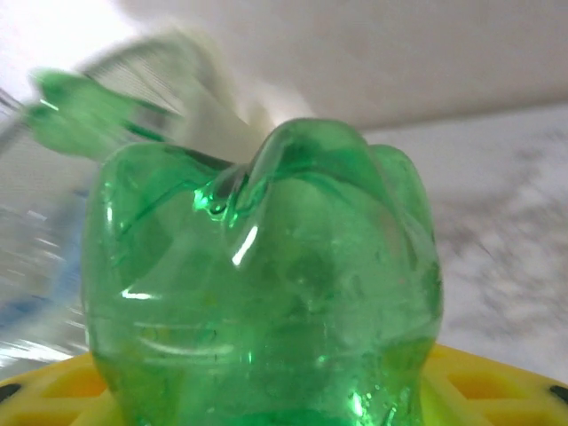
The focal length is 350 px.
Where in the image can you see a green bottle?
(267, 294)

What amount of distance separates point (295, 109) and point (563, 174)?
0.333 metres

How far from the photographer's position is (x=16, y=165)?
28.9 cm

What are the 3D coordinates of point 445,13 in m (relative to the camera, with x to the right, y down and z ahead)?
(0.164, -0.204, 0.349)

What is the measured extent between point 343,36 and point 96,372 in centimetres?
41.8

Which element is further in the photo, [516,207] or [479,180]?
[479,180]

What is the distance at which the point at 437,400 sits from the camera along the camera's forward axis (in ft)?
0.192

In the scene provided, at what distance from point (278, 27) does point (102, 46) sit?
27.0cm

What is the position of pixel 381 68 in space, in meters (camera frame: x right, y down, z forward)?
(0.118, -0.179, 0.422)

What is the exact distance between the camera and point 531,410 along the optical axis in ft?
0.185

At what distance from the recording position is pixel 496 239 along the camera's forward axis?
13.41 inches

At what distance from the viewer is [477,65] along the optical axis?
388 millimetres

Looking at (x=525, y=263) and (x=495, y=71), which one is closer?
(x=525, y=263)

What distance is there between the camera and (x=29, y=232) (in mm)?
299

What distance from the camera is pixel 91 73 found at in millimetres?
273

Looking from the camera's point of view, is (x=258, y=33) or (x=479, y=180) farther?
(x=258, y=33)

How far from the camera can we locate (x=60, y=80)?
25.7 cm

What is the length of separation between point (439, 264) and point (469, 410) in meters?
0.319
